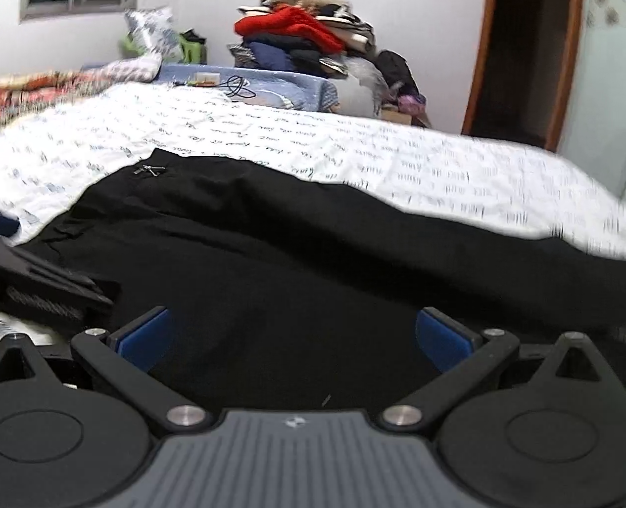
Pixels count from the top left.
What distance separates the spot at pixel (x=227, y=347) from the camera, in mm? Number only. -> 226
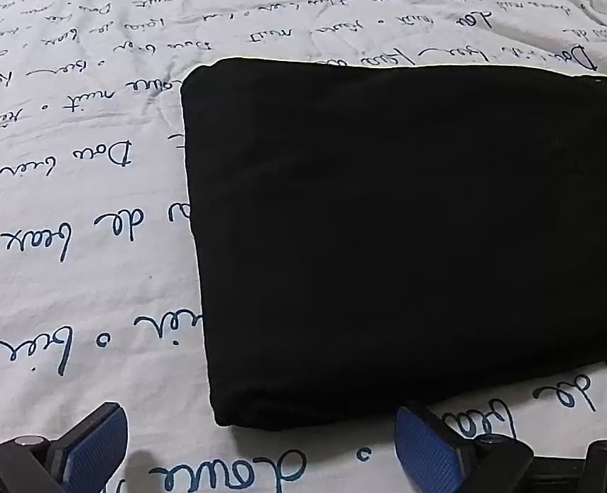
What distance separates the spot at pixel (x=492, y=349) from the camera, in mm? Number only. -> 167
